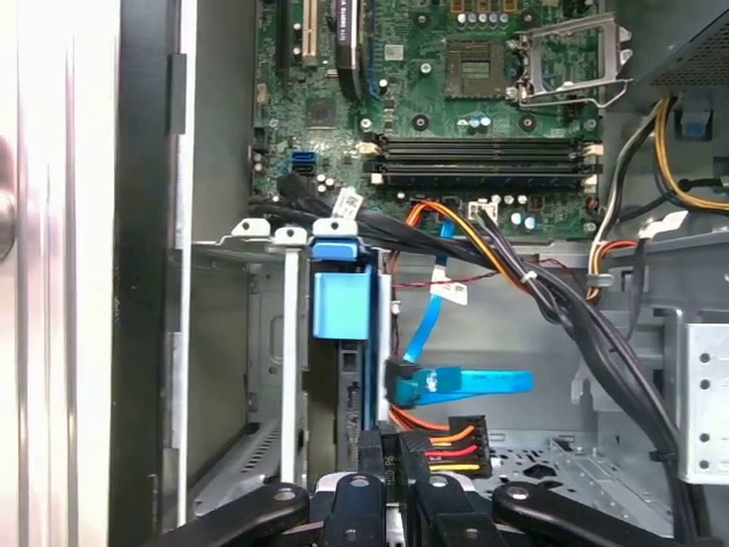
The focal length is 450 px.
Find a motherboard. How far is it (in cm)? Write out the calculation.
Location: (385, 101)
Edges: (256, 120), (599, 120)
Apparent size = 599 - 256 = 343 px
Physical size ~ 24.4 cm
Distance from the camera = focal length * physical size / apparent size = 450 * 24.4 / 343 = 32.0 cm
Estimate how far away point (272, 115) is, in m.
0.328
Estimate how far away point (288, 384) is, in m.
0.185
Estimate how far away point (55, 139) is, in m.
0.357
